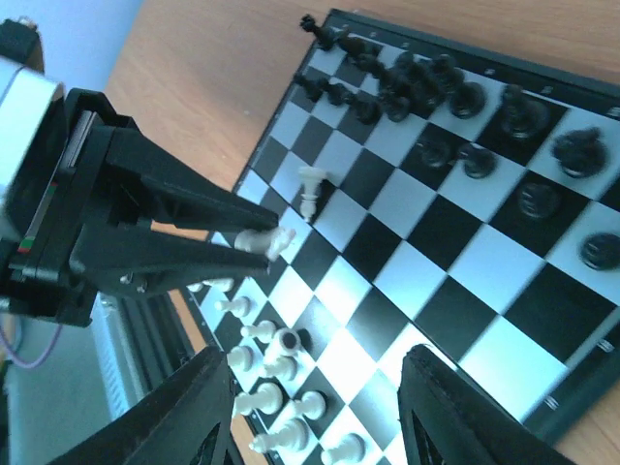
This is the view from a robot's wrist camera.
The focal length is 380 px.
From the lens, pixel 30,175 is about 12 cm away.
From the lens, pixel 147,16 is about 62 cm away.
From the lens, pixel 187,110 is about 46 cm away.
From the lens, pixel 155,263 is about 15 cm away.
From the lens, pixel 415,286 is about 21 cm away.
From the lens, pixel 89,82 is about 72 cm away.
